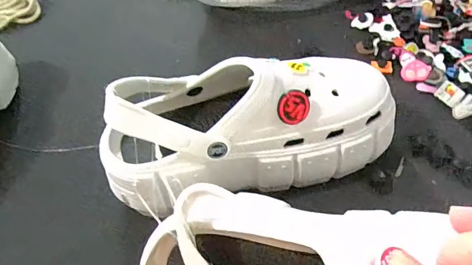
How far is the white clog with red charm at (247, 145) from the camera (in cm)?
34.9
